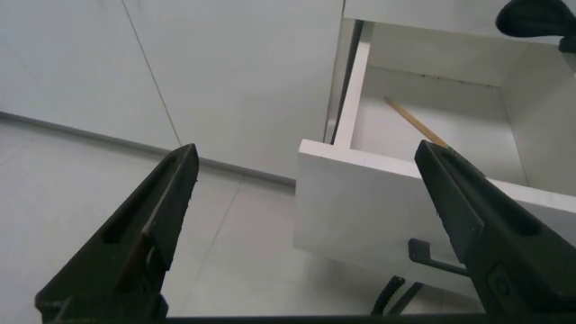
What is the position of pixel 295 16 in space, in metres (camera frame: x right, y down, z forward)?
(0.018, -0.235, 0.466)

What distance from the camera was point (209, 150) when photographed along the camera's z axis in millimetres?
799

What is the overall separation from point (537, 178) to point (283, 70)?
0.452 meters

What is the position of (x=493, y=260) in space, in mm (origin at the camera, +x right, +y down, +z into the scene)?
(59, 27, 81)

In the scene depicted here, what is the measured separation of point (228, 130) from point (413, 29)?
45.7 centimetres

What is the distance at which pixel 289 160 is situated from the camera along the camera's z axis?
735 mm

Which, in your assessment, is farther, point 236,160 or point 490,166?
point 236,160

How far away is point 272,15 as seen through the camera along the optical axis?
18.67 inches

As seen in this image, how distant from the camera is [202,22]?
20.30 inches

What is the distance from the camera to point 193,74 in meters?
0.610

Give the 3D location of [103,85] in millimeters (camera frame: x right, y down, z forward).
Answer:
(-441, -195, 716)

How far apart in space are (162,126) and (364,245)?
0.622 metres

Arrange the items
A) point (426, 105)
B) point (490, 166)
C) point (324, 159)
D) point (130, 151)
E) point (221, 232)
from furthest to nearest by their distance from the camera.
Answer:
point (130, 151) > point (221, 232) > point (426, 105) > point (490, 166) > point (324, 159)

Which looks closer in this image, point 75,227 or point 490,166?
point 490,166

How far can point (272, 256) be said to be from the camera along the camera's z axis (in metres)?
0.790

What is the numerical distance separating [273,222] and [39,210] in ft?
2.287

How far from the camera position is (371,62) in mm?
661

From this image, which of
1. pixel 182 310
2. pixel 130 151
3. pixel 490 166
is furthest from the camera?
pixel 130 151

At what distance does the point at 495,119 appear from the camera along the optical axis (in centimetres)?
56.2

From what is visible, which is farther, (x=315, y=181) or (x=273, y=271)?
(x=273, y=271)

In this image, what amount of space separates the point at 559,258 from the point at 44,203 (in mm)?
1136

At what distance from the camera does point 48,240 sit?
811 millimetres

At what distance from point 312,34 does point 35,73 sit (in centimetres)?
74.1
